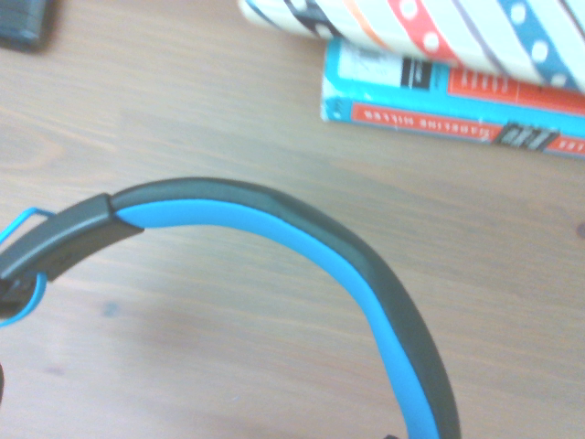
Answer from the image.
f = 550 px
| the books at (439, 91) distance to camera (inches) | 9.3 |
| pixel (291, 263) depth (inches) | 10.7 |
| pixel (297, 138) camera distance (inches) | 10.6 |
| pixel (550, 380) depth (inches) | 10.5 |
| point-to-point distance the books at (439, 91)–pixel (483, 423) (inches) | 6.2 |
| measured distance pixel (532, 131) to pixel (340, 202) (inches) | 3.6 |
